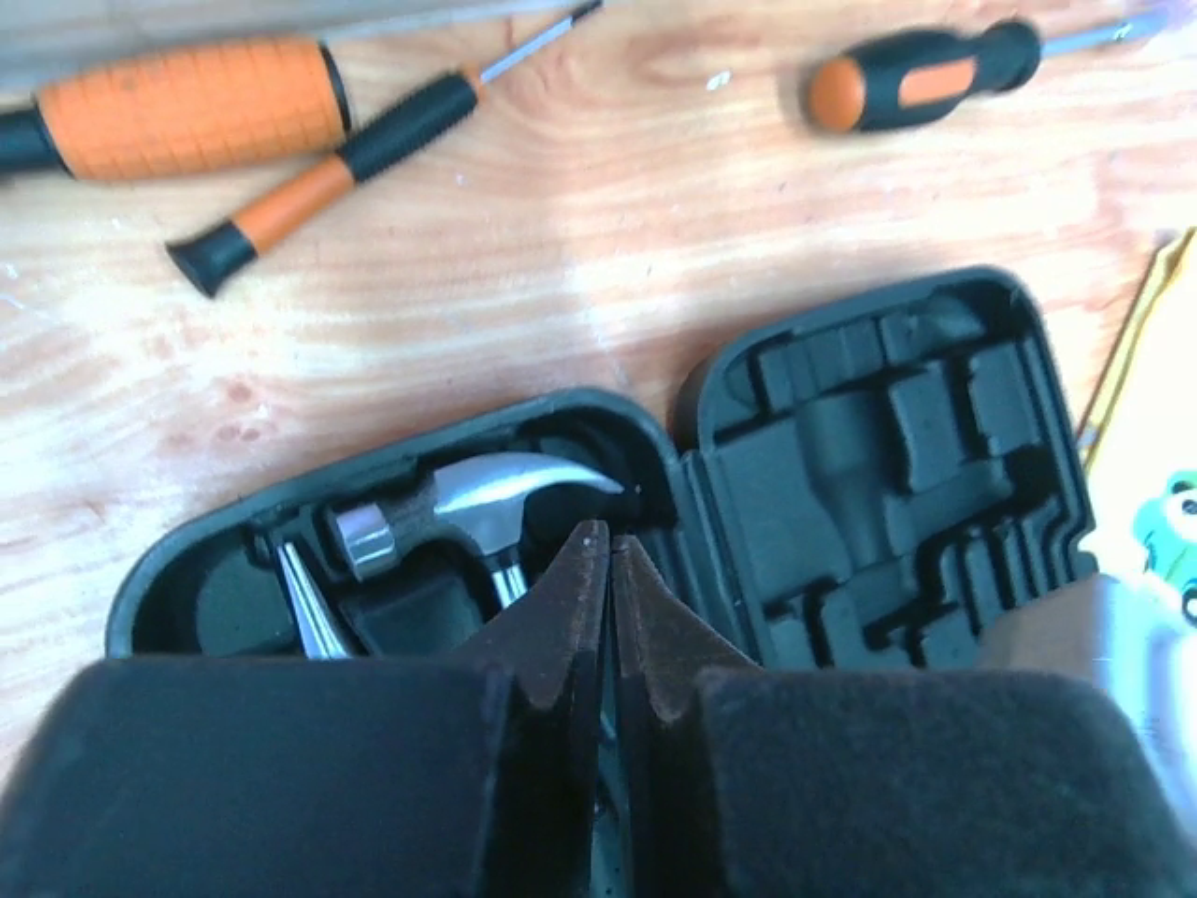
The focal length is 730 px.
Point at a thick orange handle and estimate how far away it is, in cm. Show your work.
Location: (186, 107)
Endpoints: (49, 135), (342, 86)
Size in pixels = √((342 − 49)² + (135 − 86)²) = 297 px
Actual size ≈ 6.4 cm
Distance = focal length × actual size ÷ size in pixels = 730 × 6.4 ÷ 297 = 15.7 cm
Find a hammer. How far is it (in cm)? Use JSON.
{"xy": [490, 498], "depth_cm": 18.4}
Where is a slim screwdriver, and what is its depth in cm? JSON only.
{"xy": [328, 176], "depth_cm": 18.8}
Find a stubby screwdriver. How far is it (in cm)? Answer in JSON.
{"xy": [924, 77], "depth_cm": 23.8}
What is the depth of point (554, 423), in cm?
19.6
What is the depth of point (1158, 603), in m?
0.322
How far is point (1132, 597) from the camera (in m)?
0.110
